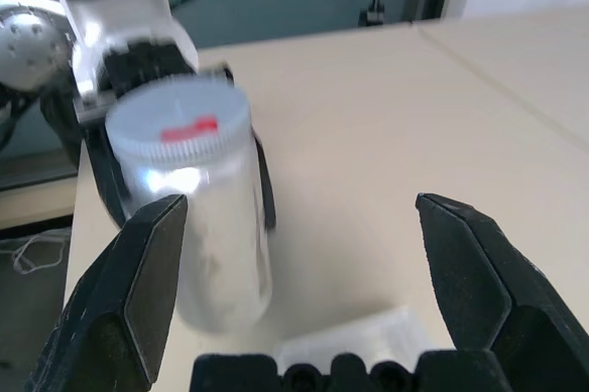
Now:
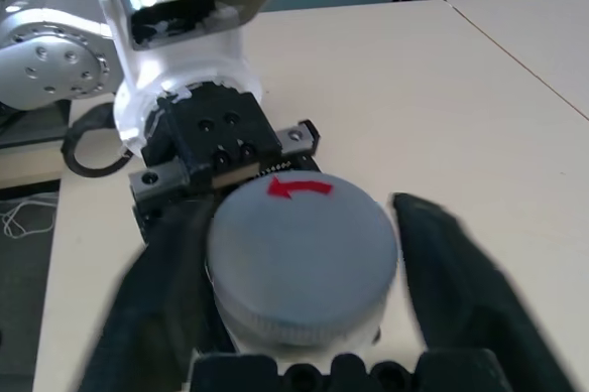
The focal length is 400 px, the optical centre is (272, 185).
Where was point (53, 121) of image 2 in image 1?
[61, 160]
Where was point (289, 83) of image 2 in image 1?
[268, 94]
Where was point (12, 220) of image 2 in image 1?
[22, 256]
